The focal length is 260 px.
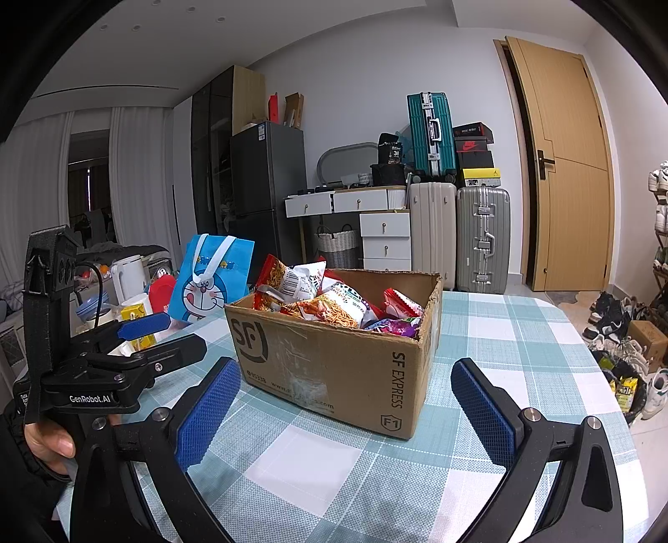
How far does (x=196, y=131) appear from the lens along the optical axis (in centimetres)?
241.9

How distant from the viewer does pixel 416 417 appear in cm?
18.1

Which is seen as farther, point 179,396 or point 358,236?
point 358,236

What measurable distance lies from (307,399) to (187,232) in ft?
11.373

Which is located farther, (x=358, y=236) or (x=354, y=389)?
(x=358, y=236)

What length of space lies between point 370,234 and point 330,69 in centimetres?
192.5

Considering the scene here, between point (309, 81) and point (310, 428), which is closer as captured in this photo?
point (310, 428)

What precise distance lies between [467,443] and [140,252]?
6.662 ft

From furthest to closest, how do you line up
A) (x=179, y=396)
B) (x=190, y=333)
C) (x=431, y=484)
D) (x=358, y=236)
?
(x=358, y=236) → (x=190, y=333) → (x=179, y=396) → (x=431, y=484)

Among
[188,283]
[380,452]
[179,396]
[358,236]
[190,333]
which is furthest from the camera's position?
[358,236]

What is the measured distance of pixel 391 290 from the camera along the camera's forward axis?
26.2cm

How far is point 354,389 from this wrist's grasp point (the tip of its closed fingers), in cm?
6.8

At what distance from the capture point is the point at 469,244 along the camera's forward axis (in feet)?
5.031

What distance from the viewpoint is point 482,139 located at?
55.48 inches

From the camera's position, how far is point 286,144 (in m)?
2.158

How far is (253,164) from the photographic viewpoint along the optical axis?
208.0cm

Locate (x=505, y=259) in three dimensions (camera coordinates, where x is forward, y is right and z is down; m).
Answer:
(1.440, 1.044, -0.193)

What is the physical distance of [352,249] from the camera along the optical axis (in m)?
2.057

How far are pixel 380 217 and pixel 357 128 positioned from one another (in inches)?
42.14

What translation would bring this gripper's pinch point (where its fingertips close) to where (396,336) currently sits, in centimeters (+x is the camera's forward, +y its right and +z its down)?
(2.8, 3.1, -0.7)

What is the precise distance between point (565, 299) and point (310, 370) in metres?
2.123

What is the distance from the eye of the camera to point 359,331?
6.61 inches

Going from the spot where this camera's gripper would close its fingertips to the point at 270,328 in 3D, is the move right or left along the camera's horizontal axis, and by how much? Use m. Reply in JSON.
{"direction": "left", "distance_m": 0.065}

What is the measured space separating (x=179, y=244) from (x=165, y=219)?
0.412 m

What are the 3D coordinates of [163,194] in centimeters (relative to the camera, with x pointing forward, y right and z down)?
(269.1, -250.6, -129.5)

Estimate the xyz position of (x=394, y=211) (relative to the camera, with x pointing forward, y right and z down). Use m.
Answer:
(1.731, 0.339, -0.543)

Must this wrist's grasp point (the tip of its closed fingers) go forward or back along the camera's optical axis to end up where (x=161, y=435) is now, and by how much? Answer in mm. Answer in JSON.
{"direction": "back", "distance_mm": 78}
